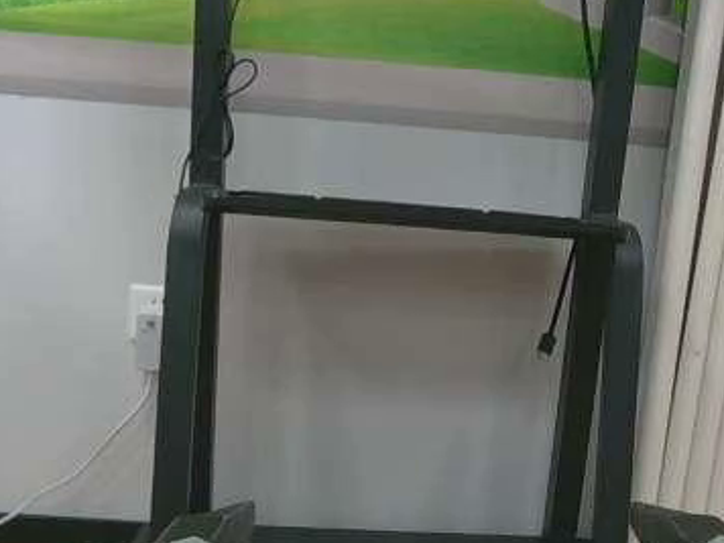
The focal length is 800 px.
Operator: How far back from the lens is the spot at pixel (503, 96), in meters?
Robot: 1.151
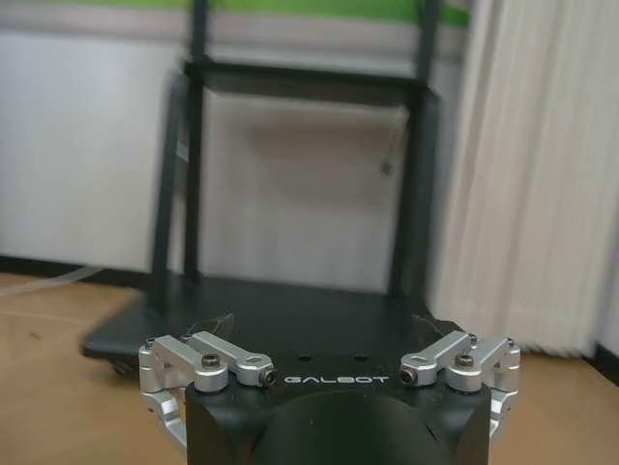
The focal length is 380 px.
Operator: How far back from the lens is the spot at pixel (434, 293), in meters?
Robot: 0.921
